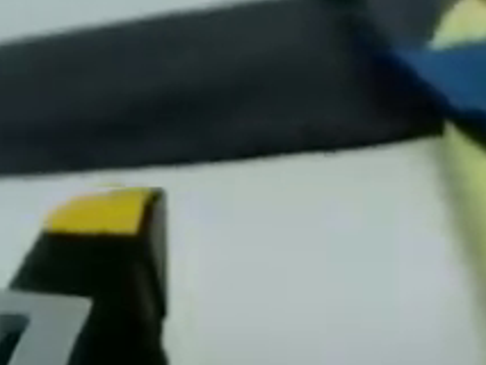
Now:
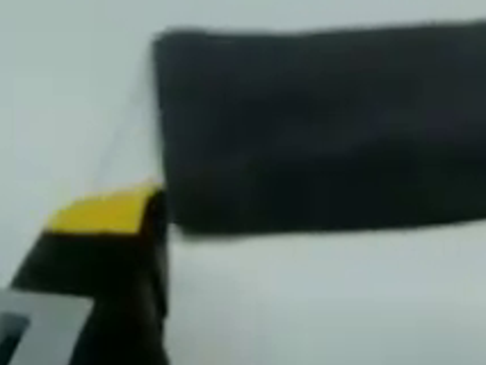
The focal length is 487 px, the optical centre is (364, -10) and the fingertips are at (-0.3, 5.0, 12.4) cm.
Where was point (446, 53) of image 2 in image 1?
[115, 47]
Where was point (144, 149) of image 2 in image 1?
out of view
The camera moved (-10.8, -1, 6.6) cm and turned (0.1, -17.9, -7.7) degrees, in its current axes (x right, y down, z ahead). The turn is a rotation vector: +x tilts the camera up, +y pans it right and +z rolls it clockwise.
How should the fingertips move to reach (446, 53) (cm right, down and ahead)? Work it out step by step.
In image 1: (115, 47)
Lens distortion: too large to triangulate
Estimated depth ~ 22.2 cm
Right of the camera = (x - centre x) * depth / focal length = (446 - 364) * 22.2 / 487 = 3.7 cm
Down from the camera = (y - centre y) * depth / focal length = (53 - (-10)) * 22.2 / 487 = 2.9 cm
Offset = (right, down, depth) - fingertips = (3.7, 2.9, 22.2) - (-0.3, 5.0, 12.4) = (4.0, -2.1, 9.8) cm
Between the fingers? no
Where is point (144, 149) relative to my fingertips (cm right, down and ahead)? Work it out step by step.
In image 1: out of view, so can't triangulate
Estimated depth ~ 14.9 cm
Right of the camera ~ -7.6 cm
Down from the camera ~ 5.5 cm
Offset = (right, down, depth) - fingertips = (-7.6, 5.5, 14.9) - (-0.3, 5.0, 12.4) = (-7.3, 0.5, 2.5) cm
Between the fingers? no
